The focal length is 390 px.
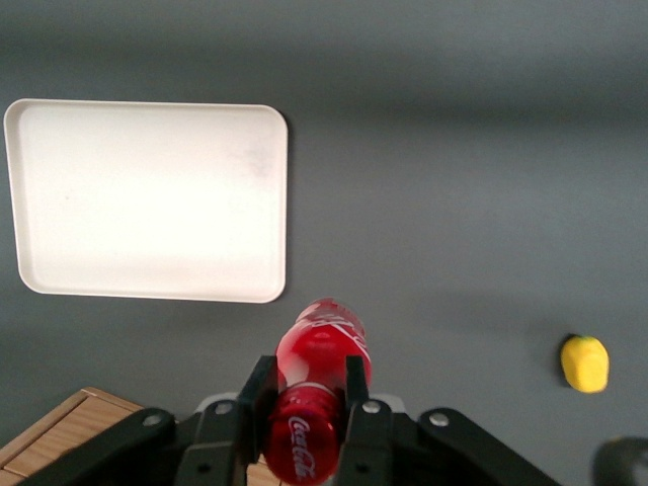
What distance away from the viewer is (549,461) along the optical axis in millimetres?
589

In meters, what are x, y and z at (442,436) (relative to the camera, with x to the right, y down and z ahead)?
(0.028, 0.048, 0.096)

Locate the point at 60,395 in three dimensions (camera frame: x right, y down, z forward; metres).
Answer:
(-0.408, 0.231, 0.587)

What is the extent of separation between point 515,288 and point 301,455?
1.652ft

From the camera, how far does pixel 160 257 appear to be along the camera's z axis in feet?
1.81

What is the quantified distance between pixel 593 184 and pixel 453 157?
196 mm

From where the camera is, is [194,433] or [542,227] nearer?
[194,433]

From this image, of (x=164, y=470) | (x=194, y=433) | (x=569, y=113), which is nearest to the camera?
(x=164, y=470)

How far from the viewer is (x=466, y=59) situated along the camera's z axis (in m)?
0.50

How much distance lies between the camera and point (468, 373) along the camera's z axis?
569 millimetres

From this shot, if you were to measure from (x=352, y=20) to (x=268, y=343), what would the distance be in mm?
453

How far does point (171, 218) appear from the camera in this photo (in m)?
0.54

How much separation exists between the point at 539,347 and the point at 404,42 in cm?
46.5

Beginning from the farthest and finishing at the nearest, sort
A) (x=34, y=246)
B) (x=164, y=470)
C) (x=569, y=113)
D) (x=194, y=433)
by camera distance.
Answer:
(x=34, y=246) > (x=569, y=113) > (x=194, y=433) > (x=164, y=470)

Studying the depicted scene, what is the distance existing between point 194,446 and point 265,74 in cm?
50.1

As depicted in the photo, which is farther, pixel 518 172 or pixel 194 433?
pixel 518 172

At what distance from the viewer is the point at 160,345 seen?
0.57m

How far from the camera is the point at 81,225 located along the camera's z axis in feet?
1.79

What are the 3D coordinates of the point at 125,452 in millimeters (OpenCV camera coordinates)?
(-48, 50, 92)

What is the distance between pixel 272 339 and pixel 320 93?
349 millimetres

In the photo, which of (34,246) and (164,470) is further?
(34,246)

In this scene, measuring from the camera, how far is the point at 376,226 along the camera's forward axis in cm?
53.8

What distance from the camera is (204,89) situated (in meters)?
0.51
